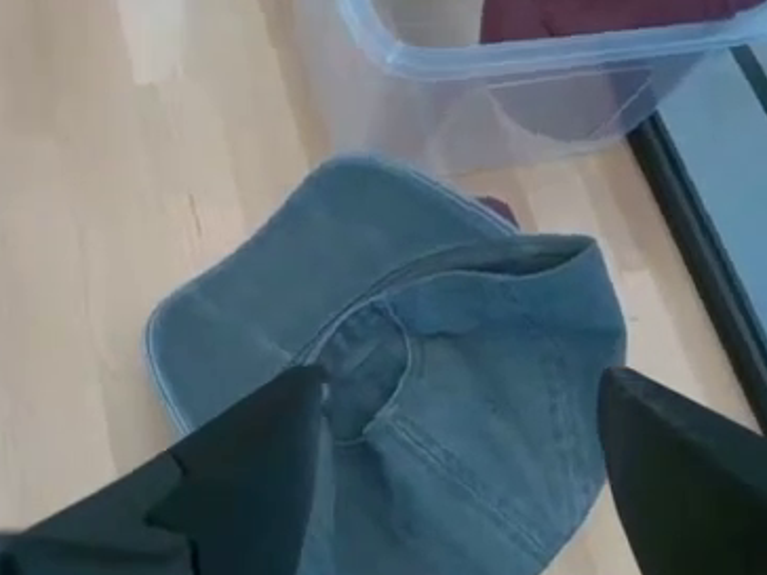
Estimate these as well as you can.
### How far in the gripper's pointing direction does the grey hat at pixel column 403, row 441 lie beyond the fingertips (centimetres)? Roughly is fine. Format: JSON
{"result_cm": 18}

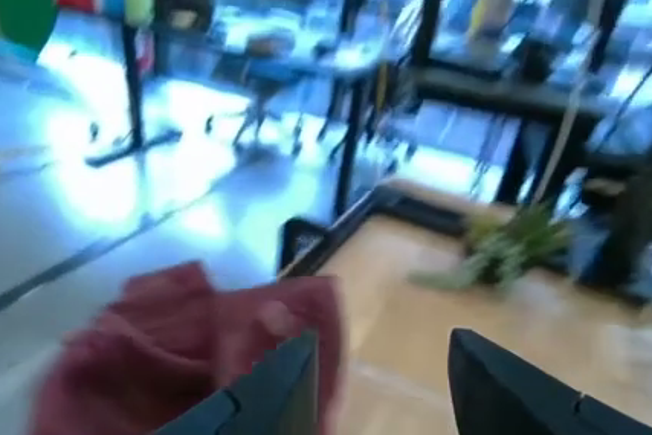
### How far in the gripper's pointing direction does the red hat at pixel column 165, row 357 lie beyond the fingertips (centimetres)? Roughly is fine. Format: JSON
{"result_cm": 13}

